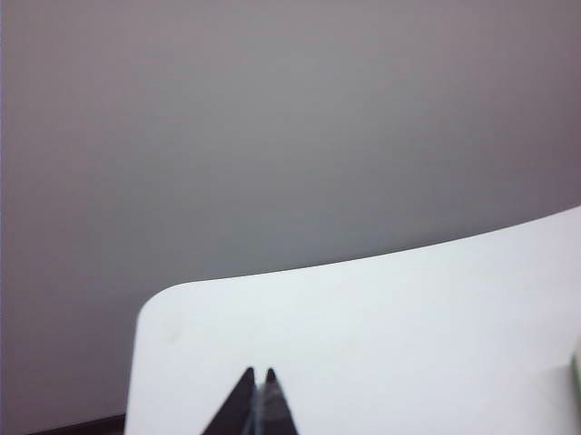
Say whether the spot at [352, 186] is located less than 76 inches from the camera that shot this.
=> yep
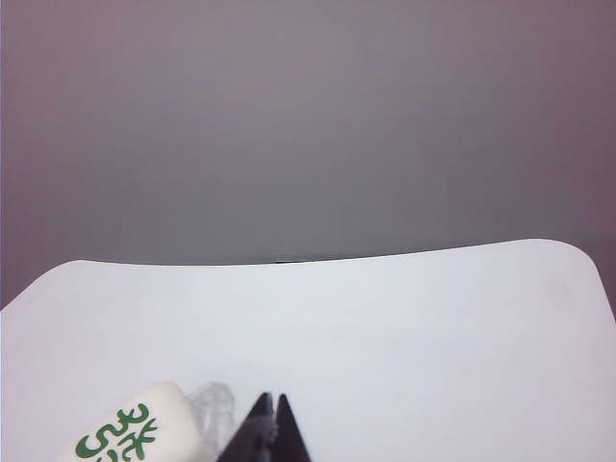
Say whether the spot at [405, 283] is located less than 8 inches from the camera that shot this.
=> nope
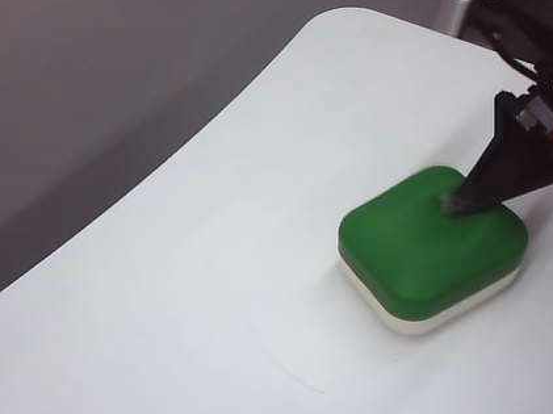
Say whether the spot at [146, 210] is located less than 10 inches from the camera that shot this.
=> nope
